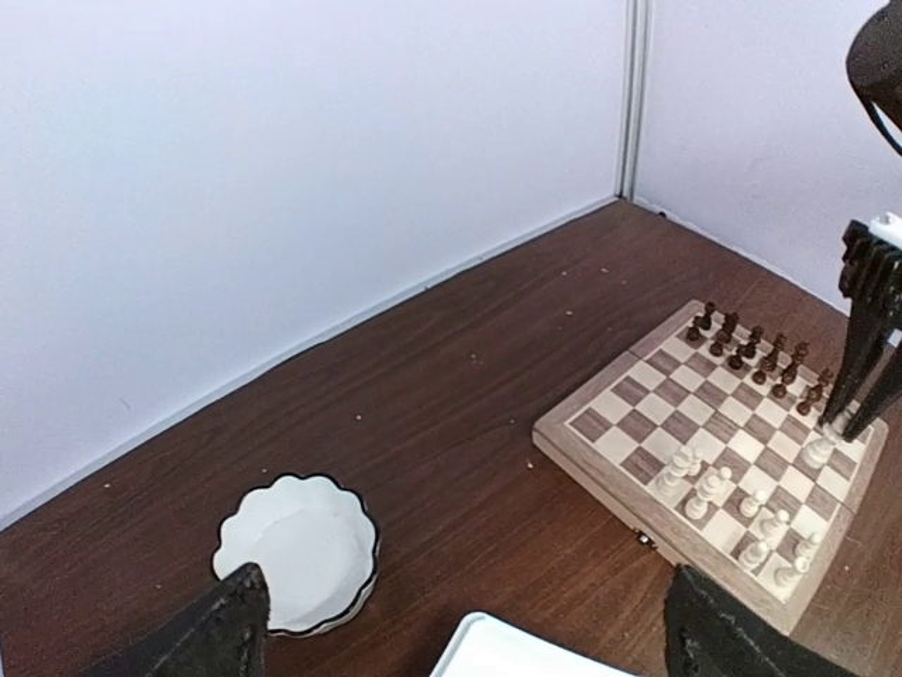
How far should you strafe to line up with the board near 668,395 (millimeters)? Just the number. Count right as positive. +196
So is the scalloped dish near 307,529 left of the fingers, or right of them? left
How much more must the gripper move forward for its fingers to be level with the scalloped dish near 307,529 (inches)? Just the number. 8.4
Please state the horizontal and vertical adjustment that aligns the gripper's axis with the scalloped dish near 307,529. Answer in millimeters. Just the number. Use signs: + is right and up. -136, -204
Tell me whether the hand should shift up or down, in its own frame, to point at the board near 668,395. down
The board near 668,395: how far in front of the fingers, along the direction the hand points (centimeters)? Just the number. 31.6
